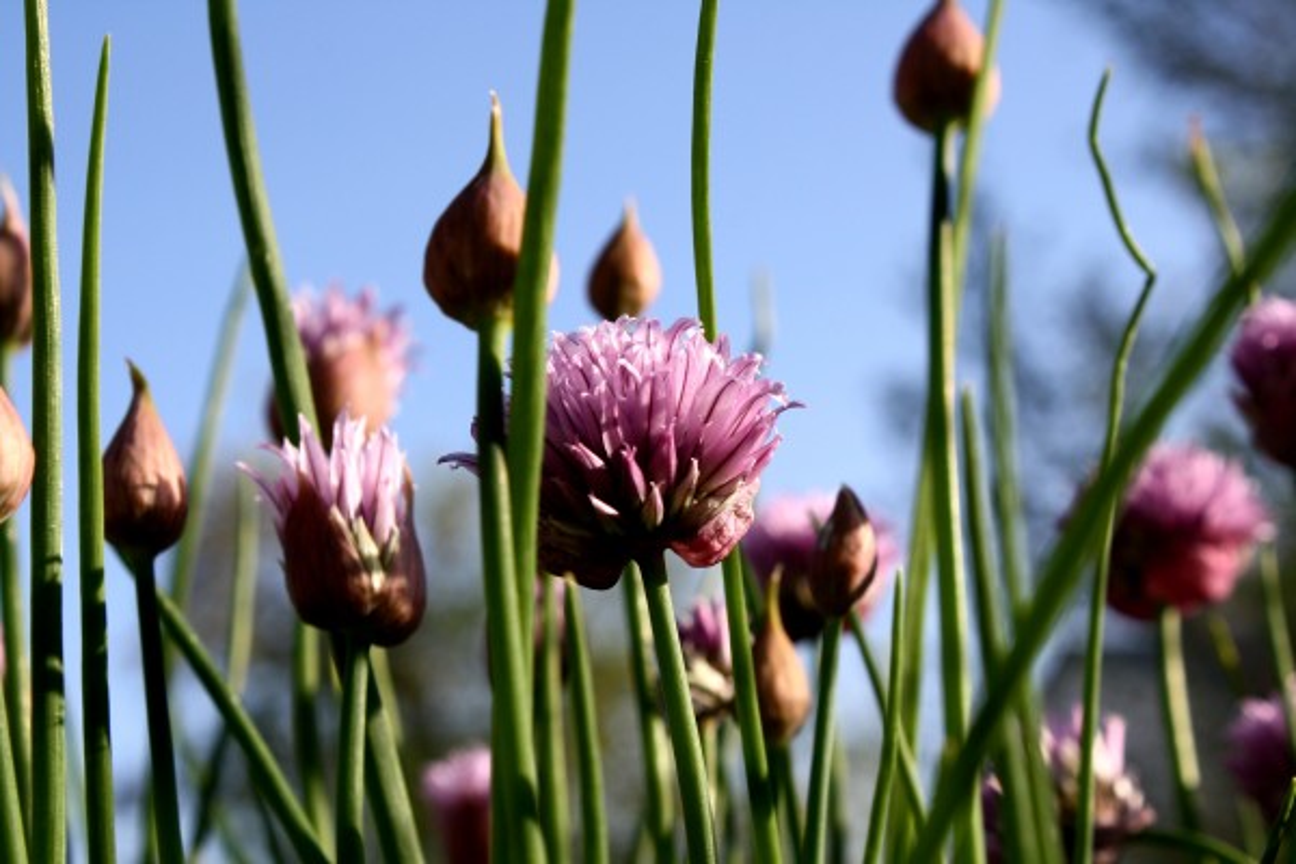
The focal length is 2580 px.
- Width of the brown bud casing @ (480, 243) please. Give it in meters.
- The brown bud casing @ (480, 243): about 0.012 meters.
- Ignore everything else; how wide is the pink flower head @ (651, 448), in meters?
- Around 0.026 meters across.
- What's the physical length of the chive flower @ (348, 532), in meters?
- It's 0.023 meters long.
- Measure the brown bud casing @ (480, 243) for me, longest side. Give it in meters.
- Estimated 0.023 meters.
